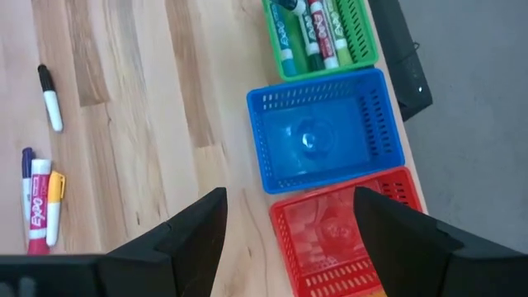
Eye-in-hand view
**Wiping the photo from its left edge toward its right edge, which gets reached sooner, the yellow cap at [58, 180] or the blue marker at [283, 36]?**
the yellow cap

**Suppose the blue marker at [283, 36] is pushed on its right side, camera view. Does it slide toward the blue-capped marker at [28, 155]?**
yes

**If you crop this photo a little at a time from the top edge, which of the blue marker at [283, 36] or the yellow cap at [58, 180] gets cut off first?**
the blue marker

